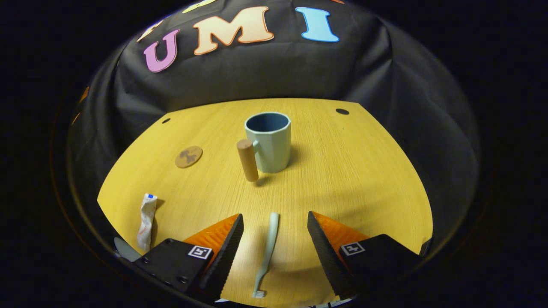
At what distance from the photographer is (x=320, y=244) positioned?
0.085 meters

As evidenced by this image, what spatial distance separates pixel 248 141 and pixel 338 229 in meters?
0.159

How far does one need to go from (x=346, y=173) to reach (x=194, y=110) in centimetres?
71.5

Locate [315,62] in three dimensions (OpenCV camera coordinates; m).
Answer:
(0.181, -0.473, 0.437)

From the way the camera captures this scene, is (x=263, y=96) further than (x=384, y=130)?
Yes

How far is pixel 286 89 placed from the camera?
1.816 ft

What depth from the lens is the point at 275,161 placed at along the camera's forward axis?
0.241 meters

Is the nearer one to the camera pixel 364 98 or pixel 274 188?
pixel 274 188

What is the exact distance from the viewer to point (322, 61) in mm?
430

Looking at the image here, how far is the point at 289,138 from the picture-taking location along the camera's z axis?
0.751 feet

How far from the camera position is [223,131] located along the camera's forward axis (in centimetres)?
38.3

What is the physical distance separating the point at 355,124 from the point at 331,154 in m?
0.205

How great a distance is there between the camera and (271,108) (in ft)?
1.622

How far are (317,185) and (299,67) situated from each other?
55.3cm

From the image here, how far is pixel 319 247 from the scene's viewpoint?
0.290 feet

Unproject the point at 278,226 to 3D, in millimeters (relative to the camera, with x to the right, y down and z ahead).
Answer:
(6, 117, 181)

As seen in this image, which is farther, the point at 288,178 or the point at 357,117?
the point at 357,117

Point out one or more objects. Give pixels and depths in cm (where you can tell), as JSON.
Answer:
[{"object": "coaster", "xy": [189, 156], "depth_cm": 30.3}, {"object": "cup", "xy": [268, 140], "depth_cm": 20.4}, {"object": "desk", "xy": [343, 179], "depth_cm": 23.6}, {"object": "crumpled toothpaste", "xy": [146, 220]}, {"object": "toothbrush", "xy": [267, 252], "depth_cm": 14.4}]
